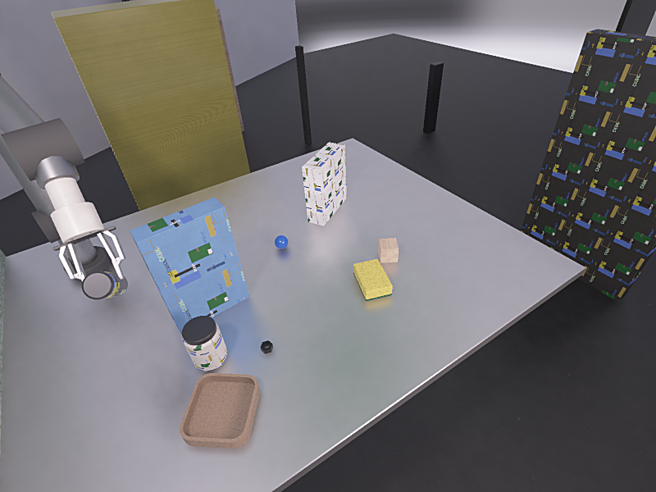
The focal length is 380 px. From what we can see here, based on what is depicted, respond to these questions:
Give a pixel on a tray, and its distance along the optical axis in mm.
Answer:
[220, 411], 795 mm

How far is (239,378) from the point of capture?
83.2 centimetres

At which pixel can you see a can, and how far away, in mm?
(103, 285), 709 mm

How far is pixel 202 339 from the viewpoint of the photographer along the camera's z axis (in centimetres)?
80.6

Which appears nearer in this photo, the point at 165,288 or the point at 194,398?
the point at 194,398

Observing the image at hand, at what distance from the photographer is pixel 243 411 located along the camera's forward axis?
0.79m

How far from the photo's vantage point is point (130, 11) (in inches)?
63.39

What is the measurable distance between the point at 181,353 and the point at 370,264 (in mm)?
531

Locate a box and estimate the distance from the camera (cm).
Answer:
(193, 261), 87.5 cm

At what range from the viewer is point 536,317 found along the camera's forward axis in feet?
5.64

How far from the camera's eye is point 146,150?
193.1cm

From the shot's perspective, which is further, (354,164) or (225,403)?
(354,164)

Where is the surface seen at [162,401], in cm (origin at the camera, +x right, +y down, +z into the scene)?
(-35.5, 33.4, 82.2)

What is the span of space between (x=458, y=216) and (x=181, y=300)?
34.91 inches

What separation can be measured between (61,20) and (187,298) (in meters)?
1.37

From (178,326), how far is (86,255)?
1.372 feet

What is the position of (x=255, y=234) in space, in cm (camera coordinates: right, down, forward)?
(-23.8, -3.6, 125.4)

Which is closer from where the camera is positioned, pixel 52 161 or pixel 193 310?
pixel 52 161

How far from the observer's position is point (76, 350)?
0.94 m

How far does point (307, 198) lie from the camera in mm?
1228
